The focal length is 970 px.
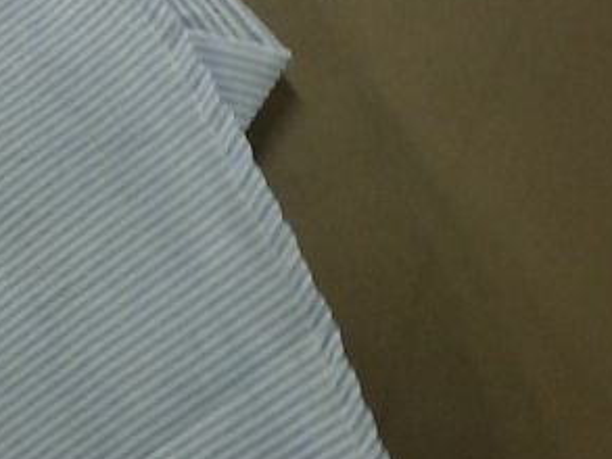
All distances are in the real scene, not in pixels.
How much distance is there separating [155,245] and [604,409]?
101mm

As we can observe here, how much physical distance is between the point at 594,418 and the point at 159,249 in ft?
0.322

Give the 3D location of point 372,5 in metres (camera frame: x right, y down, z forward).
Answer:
(0.016, -0.052, 0.224)

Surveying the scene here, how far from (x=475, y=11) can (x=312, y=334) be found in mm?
84

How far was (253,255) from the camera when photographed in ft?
0.663

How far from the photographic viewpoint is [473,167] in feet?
0.719

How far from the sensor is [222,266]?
0.203m

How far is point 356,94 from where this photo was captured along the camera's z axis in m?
0.222

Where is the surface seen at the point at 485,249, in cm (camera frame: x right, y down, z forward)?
(3.9, 0.4, 21.7)

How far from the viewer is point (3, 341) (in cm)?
20.5

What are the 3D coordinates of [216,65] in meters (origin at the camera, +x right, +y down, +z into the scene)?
(-0.020, -0.037, 0.214)

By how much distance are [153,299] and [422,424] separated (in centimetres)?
6.4

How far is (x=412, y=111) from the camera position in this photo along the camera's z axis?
221mm

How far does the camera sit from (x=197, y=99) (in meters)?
0.213

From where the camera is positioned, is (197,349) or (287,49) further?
(287,49)

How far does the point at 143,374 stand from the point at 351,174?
64mm

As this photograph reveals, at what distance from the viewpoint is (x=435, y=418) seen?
21.4 centimetres

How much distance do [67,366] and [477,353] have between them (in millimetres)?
88

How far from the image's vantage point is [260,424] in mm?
200
